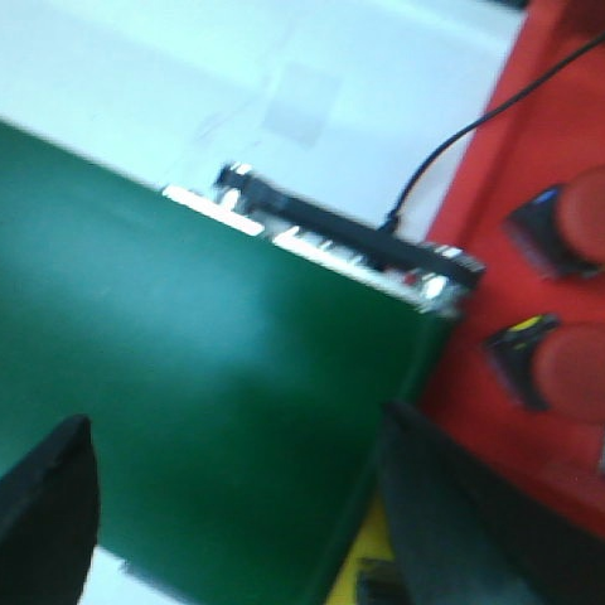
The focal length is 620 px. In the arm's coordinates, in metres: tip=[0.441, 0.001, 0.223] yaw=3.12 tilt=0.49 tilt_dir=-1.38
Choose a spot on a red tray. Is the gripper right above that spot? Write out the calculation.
Red tray: at (577, 125)
Going straight down, the gripper lands at: (276, 407)
Error right in the picture: about 0.147 m
Error up in the picture: about 0.127 m
Picture right, in the arm's axes = (cos(yaw), sin(yaw)) = (cos(3.12), sin(3.12)) = (-1.000, 0.022)
Picture up, in the arm's axes = (-sin(yaw), cos(yaw)) = (-0.022, -1.000)
Move = error right * picture right + error up * picture up = 0.147 * (-1.000, 0.022) + 0.127 * (-0.022, -1.000) = (-0.150, -0.124) m
Target = tip + move = (0.441, 0.001) + (-0.150, -0.124) = (0.291, -0.123) m
Length of the move = sqrt((-0.150)^2 + (-0.124)^2) = 0.195 m
Lined up (within 0.02 m)? 0.195 >= 0.02, so no
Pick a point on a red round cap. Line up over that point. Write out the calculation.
Red round cap: at (582, 364)
Going straight down, the gripper lands at: (276, 407)
Error right in the picture: about 0.110 m
Error up in the picture: about 0.014 m
Picture right, in the arm's axes = (cos(yaw), sin(yaw)) = (cos(3.12), sin(3.12)) = (-1.000, 0.022)
Picture up, in the arm's axes = (-sin(yaw), cos(yaw)) = (-0.022, -1.000)
Move = error right * picture right + error up * picture up = 0.110 * (-1.000, 0.022) + 0.014 * (-0.022, -1.000) = (-0.110, -0.012) m
Target = tip + move = (0.441, 0.001) + (-0.110, -0.012) = (0.331, -0.011) m
Length of the move = sqrt((-0.110)^2 + (-0.012)^2) = 0.111 m
Lined up before moving (within 0.02 m)? 0.111 >= 0.02, so no
